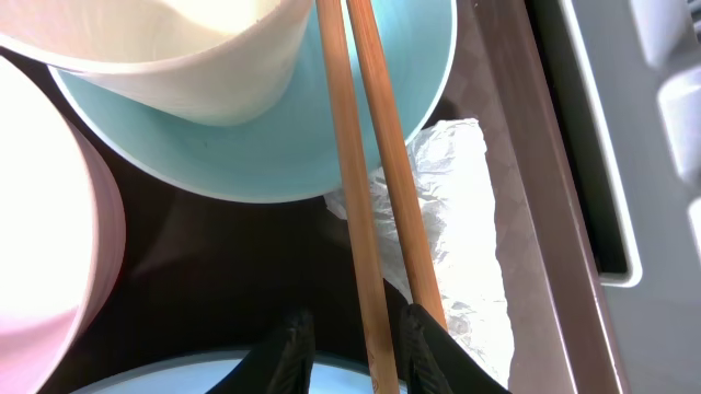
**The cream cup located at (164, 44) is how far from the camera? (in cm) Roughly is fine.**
Around 14 cm.

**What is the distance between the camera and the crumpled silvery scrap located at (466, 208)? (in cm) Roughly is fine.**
Somewhere near 12 cm.

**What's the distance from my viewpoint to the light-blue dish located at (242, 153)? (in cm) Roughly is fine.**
Roughly 14 cm.

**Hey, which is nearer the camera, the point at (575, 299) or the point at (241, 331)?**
Looks like the point at (241, 331).

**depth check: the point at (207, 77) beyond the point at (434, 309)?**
No.

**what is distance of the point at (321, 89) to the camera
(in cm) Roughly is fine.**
I'd say 14 cm.

